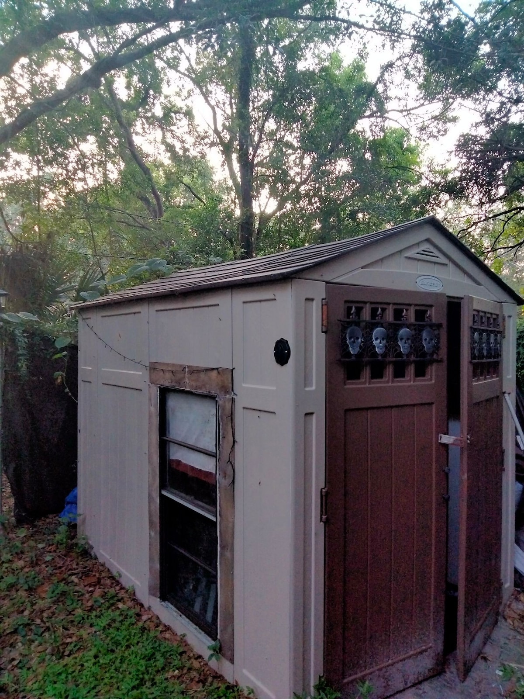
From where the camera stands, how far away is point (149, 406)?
13.4ft

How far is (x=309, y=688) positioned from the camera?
2.61m

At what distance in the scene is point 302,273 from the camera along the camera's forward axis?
258 cm

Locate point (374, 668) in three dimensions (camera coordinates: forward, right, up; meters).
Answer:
(2.91, 0.69, -1.94)

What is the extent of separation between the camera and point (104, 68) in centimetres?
1020

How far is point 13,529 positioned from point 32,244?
4044mm

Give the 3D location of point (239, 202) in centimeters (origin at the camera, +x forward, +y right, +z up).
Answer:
(1271, -60, 392)

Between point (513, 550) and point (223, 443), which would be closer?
point (223, 443)

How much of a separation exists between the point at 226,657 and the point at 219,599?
1.16 ft

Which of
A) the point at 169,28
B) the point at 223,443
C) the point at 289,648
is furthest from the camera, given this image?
the point at 169,28

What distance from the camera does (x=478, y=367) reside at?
3.59 meters

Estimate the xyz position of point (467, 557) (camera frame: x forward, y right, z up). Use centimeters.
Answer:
(321, 138, -139)

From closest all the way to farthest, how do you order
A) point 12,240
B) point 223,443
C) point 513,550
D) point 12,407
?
point 223,443
point 513,550
point 12,407
point 12,240

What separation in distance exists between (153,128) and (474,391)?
12.7 metres

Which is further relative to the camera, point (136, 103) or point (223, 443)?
point (136, 103)

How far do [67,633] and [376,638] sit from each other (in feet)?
8.07

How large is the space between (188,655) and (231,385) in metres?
2.03

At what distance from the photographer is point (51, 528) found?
5.78 metres

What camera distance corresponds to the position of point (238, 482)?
302 centimetres

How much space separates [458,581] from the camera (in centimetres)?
330

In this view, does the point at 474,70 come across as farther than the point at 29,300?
Yes

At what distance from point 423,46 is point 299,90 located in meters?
2.94

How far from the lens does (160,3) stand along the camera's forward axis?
411 inches
